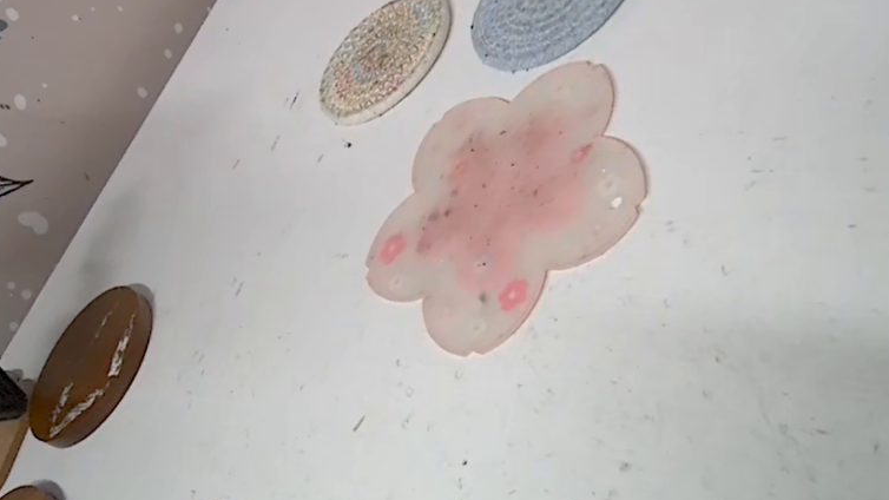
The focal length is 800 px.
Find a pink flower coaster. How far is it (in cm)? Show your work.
Location: (527, 186)
Edge pixels: (392, 300), (613, 105)
Size in the image = √((613 − 392)² + (300 − 105)²) = 295 px
Real size ≈ 14.1 cm
Depth = focal length × real size ÷ size in the image = 800 × 14.1 ÷ 295 = 38.2 cm
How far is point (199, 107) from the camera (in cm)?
68.0
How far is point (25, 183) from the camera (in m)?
0.735
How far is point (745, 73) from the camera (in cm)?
34.6
